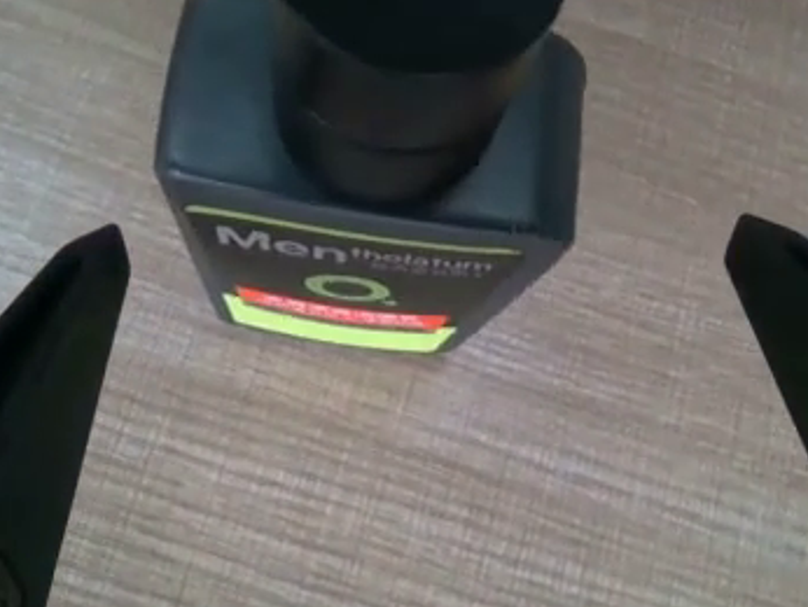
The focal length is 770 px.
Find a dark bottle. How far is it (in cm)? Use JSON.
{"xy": [370, 157], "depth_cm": 9.5}
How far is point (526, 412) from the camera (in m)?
0.203
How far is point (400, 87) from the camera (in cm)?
8.0
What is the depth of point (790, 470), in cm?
20.6
